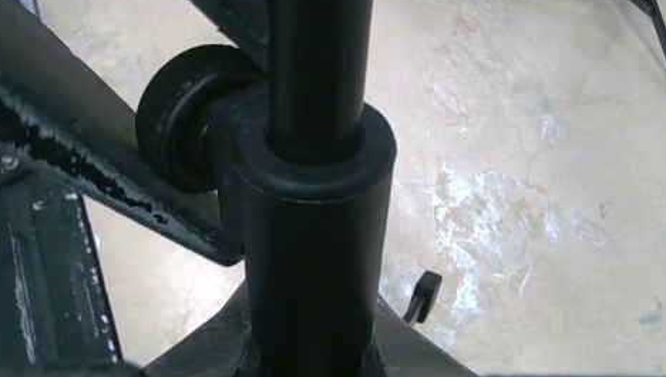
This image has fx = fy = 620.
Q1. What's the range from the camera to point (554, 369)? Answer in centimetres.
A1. 38.0 cm.

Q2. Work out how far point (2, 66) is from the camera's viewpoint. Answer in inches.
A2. 2.7 in.

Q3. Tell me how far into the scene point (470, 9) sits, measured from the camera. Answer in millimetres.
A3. 478 mm.

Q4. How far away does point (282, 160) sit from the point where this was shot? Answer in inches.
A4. 2.7 in.

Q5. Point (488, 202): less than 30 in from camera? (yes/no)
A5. Yes.

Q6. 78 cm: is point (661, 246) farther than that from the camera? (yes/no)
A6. No.

